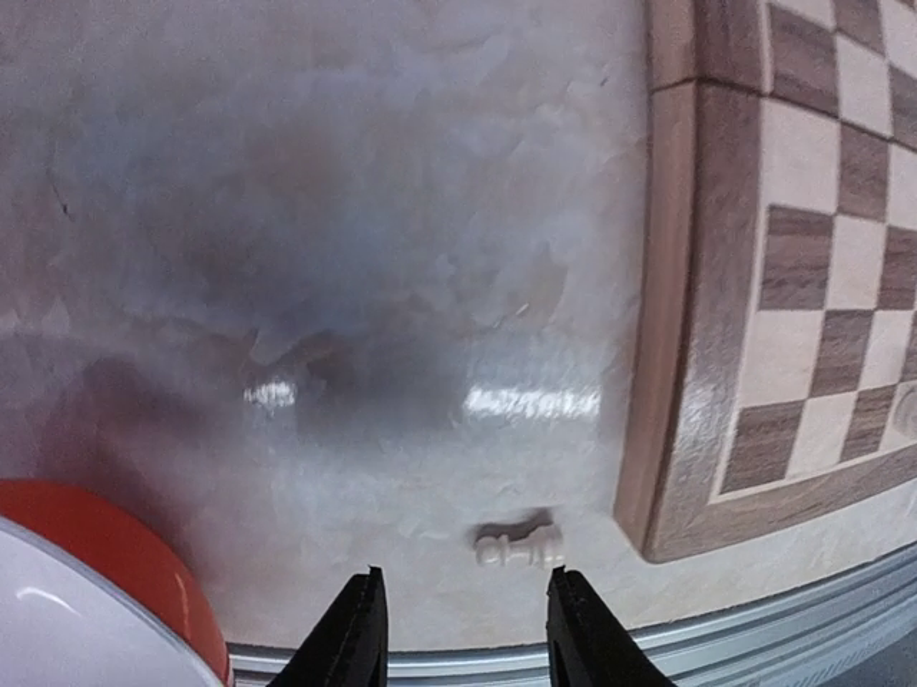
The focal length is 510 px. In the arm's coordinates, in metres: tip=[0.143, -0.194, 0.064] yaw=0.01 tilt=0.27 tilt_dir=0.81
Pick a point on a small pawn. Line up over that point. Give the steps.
Small pawn: pixel (539, 550)
Going straight down, the gripper lands at: (428, 465)
Offset right in the image ≈ 0.037 m
Offset up in the image ≈ -0.038 m
Image right, in the arm's axes = (cos(yaw), sin(yaw)) = (cos(0.01), sin(0.01)) = (1.000, 0.010)
Image up, in the arm's axes = (-sin(yaw), cos(yaw)) = (-0.010, 1.000)
Move = offset right × image right + offset up × image up = 0.037 × (1.000, 0.010) + (-0.038) × (-0.010, 1.000) = (0.037, -0.038) m
Goal = tip + move = (0.143, -0.194) + (0.037, -0.038) = (0.180, -0.232) m
Distance to move = √(0.037² + (-0.038)²) = 0.053 m
Already lined up (within 0.02 m)? 0.053 ≥ 0.02, so no
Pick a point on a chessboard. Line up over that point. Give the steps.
Chessboard: pixel (771, 390)
Going straight down, the gripper lands at: (428, 465)
Offset right in the image ≈ 0.101 m
Offset up in the image ≈ 0.024 m
Image right, in the arm's axes = (cos(yaw), sin(yaw)) = (cos(0.01), sin(0.01)) = (1.000, 0.010)
Image up, in the arm's axes = (-sin(yaw), cos(yaw)) = (-0.010, 1.000)
Move = offset right × image right + offset up × image up = 0.101 × (1.000, 0.010) + 0.024 × (-0.010, 1.000) = (0.101, 0.025) m
Goal = tip + move = (0.143, -0.194) + (0.101, 0.025) = (0.244, -0.169) m
Distance to move = √(0.101² + 0.025²) = 0.104 m
Already lined up (within 0.02 m)? 0.104 ≥ 0.02, so no
